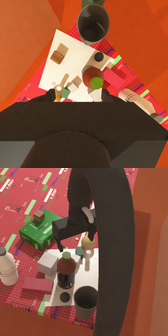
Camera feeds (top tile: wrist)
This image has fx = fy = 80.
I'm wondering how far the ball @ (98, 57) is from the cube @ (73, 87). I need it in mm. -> Measured in 3D, the distance from the cube @ (73, 87) to the ball @ (98, 57) is 161 mm.
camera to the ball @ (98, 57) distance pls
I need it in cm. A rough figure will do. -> The ball @ (98, 57) lies at roughly 30 cm from the camera.
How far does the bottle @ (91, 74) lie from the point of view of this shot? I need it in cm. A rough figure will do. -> The estimated depth of the bottle @ (91, 74) from the camera is 21 cm.
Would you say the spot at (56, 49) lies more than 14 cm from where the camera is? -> yes
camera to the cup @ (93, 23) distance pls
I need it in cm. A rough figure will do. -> Looking through the camera, the cup @ (93, 23) is about 26 cm away.
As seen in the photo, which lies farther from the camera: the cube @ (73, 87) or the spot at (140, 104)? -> Between the cube @ (73, 87) and the spot at (140, 104), the one lying at greater depth is the cube @ (73, 87).
